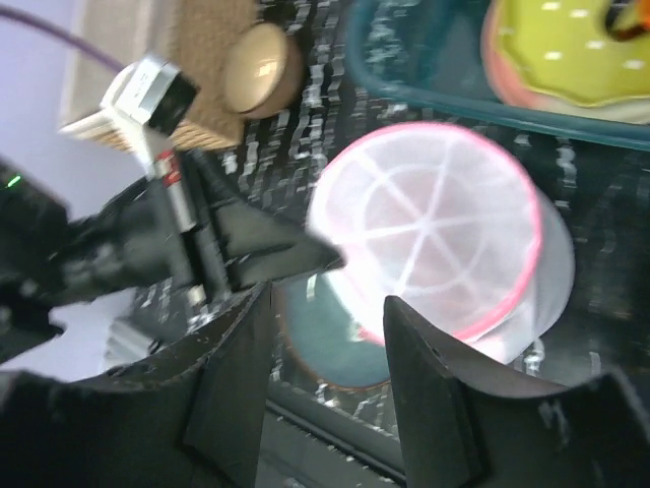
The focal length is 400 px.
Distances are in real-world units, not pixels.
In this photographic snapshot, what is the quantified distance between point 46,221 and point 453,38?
1.367 ft

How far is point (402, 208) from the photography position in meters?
0.267

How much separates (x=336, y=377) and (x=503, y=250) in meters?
0.252

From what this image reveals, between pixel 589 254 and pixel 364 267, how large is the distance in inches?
7.96

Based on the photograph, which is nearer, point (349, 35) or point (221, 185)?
point (221, 185)

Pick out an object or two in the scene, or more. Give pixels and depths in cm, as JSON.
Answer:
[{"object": "bag", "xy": [437, 229], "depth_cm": 26.3}]

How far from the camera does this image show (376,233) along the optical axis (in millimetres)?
267

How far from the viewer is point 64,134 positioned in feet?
2.328

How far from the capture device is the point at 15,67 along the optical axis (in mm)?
646

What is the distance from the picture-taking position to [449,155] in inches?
10.80

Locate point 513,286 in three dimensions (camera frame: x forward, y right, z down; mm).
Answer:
(258, 120, 25)

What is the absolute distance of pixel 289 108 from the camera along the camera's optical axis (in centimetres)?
57.3

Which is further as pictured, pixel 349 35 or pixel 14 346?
pixel 349 35

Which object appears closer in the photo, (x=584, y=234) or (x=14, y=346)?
(x=14, y=346)

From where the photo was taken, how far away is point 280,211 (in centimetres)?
56.0

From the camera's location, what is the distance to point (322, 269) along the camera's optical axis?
0.270 metres

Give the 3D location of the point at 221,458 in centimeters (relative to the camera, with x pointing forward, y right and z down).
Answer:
(8.1, -2.2, 4.3)

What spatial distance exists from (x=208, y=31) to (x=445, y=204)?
493mm
